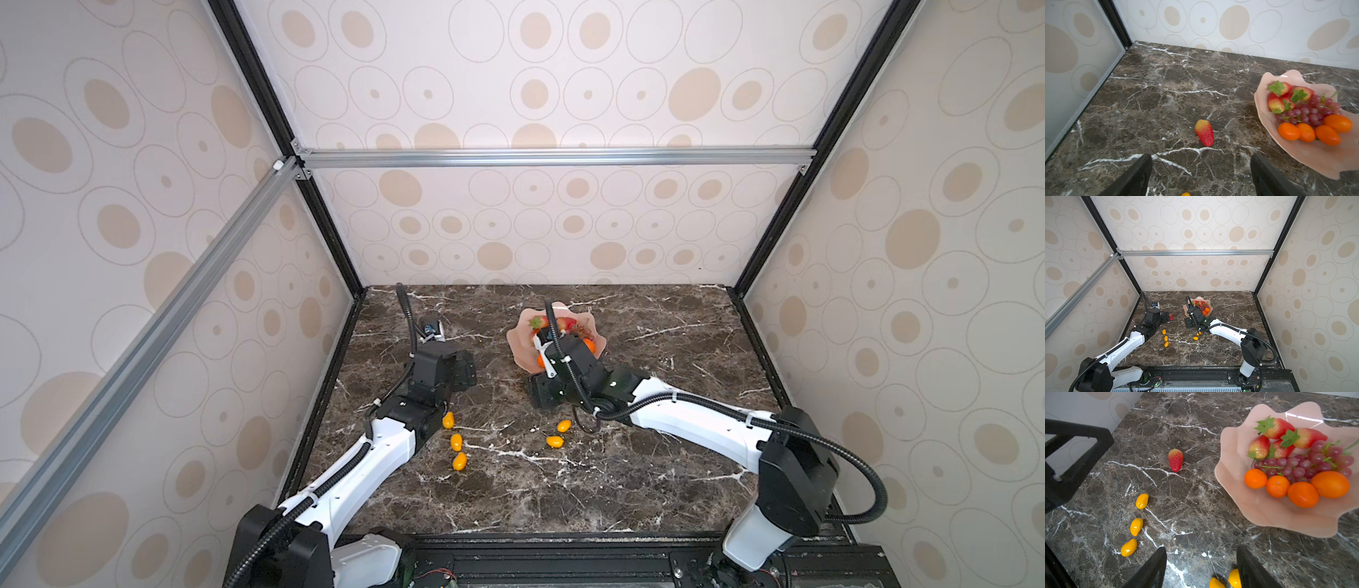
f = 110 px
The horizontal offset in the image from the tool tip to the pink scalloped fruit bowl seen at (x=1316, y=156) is 25.9 cm to the right.
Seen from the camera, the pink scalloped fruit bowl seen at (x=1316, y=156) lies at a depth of 24.2 cm.
